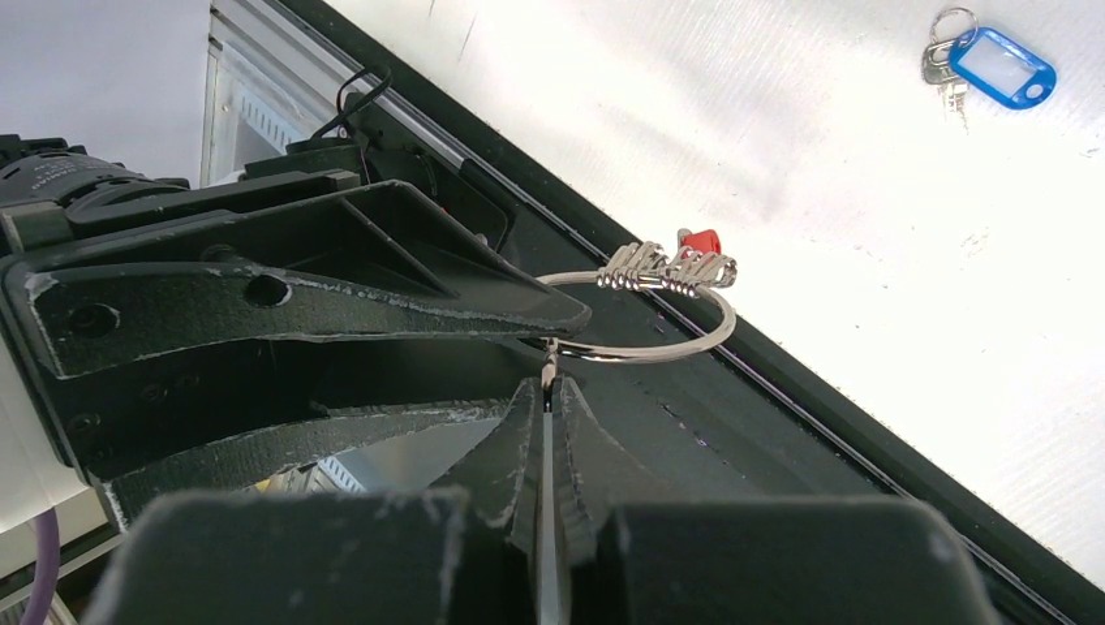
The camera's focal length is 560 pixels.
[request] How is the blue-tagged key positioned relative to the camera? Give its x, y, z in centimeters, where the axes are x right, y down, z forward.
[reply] (22.0, -11.7, 26.8)
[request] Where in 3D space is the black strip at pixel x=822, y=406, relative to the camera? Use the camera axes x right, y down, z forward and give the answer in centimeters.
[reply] (18.0, 6.0, 37.4)
